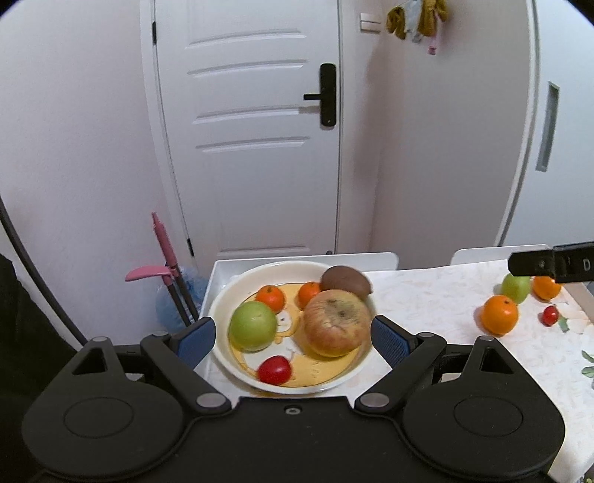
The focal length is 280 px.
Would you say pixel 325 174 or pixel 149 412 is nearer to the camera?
pixel 149 412

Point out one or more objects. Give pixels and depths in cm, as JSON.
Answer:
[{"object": "plate", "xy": [237, 282], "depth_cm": 36.5}]

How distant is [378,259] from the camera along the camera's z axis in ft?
1.349

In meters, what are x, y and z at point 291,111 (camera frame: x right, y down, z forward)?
(-0.014, -0.615, 1.056)

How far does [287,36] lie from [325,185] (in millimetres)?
710

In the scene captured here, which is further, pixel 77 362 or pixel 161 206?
pixel 161 206

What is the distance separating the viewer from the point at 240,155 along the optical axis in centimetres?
115.7

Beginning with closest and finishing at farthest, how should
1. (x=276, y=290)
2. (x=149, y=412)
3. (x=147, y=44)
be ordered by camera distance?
(x=149, y=412) < (x=276, y=290) < (x=147, y=44)

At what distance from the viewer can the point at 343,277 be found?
331 mm

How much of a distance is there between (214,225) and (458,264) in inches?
45.94

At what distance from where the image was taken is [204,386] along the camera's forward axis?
0.218 ft

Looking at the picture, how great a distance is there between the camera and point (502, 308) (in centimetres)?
29.2

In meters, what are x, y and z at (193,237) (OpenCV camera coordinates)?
(-0.530, -0.104, 1.385)

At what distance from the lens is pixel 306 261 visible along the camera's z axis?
397 mm

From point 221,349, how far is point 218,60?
112.3cm

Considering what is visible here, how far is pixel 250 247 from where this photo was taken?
1.449 m

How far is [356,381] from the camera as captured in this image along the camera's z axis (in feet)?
0.913

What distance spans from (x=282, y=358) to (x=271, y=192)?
1082 mm
